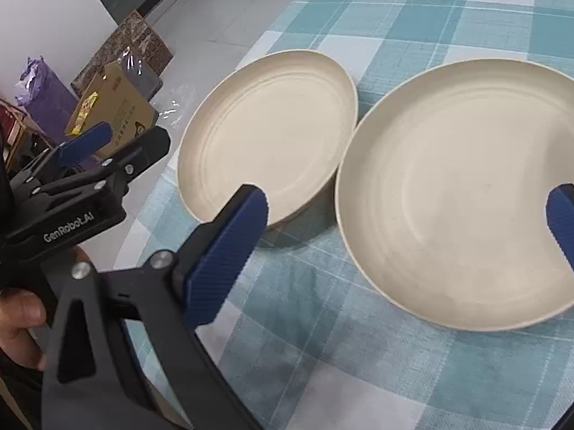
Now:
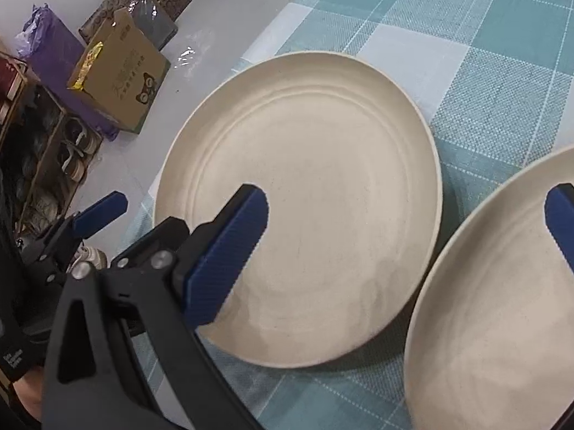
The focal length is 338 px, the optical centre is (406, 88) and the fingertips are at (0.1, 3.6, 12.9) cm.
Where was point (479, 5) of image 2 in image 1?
[391, 14]
